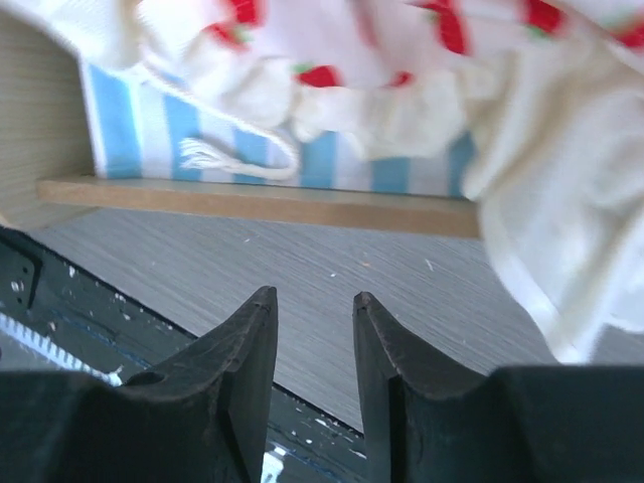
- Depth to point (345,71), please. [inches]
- Roughly 5.9 inches.
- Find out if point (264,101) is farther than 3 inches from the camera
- Yes.
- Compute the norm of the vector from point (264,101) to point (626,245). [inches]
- Roughly 6.0 inches.
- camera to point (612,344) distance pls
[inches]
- Roughly 12.4 inches.
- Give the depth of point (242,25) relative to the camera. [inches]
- Roughly 5.3 inches.
